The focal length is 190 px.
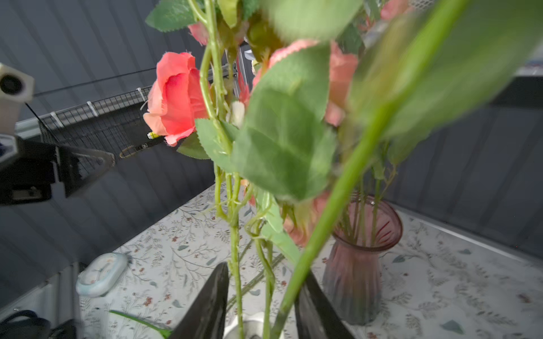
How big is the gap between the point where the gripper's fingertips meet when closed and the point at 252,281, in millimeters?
393

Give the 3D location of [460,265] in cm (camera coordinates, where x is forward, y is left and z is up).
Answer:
(39.0, -40.8, -19.3)

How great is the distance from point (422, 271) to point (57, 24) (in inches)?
37.68

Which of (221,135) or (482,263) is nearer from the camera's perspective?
(221,135)

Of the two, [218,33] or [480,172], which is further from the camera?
[480,172]

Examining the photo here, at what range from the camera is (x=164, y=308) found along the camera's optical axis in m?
0.426

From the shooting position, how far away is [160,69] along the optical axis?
148 millimetres

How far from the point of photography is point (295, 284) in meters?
0.085

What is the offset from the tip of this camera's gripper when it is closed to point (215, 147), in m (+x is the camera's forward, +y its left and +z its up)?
(0.013, 0.025, 0.060)

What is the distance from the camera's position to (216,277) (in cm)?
7.7

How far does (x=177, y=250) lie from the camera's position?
54.9cm

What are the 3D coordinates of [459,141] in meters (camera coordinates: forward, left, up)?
(0.397, -0.414, 0.046)

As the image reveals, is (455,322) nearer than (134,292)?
Yes

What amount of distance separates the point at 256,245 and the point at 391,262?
0.436 meters

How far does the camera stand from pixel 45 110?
17.94 inches

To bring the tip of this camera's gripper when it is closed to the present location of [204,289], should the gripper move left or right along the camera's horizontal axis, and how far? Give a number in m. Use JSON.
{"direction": "left", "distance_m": 0.020}

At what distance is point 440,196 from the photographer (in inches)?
18.54

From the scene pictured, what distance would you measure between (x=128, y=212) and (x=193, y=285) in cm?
36.8

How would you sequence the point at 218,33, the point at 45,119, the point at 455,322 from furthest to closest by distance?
the point at 45,119 → the point at 455,322 → the point at 218,33

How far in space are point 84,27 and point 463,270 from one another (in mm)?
992

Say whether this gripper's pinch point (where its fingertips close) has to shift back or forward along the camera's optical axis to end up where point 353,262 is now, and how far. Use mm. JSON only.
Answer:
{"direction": "forward", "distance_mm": 180}

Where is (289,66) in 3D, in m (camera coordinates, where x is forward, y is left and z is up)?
(0.073, -0.011, 0.035)

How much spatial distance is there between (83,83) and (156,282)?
51.6cm

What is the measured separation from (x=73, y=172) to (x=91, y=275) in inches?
16.05

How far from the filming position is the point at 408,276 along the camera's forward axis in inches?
15.36

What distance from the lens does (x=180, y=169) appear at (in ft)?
2.414

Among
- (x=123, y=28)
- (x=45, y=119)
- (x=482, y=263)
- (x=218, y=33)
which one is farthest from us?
(x=123, y=28)
